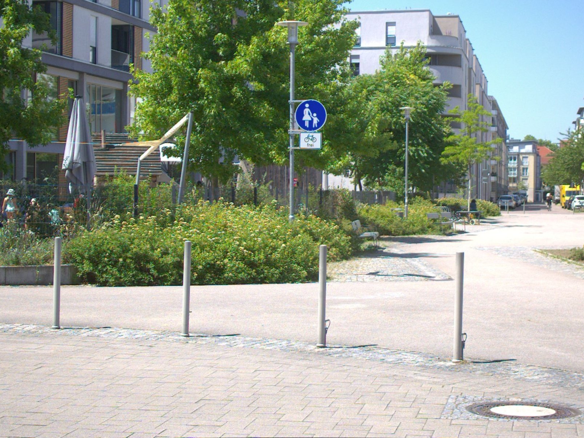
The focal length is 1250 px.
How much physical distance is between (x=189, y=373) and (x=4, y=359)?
1.84 m

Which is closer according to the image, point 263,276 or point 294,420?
point 294,420

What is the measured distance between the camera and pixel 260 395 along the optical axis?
30.7 ft

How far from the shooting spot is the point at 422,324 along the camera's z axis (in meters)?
14.0

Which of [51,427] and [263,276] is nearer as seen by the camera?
[51,427]

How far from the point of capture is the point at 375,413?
8693 mm

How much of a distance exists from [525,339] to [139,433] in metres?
6.00

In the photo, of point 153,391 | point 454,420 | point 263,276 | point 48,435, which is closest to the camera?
point 48,435

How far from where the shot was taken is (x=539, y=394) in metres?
9.50

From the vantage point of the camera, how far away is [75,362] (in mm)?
10929

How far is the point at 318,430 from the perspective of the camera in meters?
8.03

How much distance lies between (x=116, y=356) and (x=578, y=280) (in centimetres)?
1311

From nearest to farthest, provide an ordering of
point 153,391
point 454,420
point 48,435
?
point 48,435
point 454,420
point 153,391

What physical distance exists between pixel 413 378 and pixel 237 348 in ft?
7.54

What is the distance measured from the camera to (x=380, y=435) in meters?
7.85

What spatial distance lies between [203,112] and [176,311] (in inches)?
623

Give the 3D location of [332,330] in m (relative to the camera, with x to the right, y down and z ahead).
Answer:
(0.39, 1.05, 11.96)

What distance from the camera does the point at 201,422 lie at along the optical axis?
8.30 meters

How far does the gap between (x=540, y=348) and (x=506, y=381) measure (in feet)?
7.10

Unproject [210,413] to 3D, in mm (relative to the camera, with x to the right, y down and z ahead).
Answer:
(-555, 1315, 8515)

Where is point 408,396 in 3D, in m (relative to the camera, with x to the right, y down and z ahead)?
(0.87, 1.32, 9.37)

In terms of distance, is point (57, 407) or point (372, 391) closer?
point (57, 407)

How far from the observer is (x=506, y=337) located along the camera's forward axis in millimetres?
12913
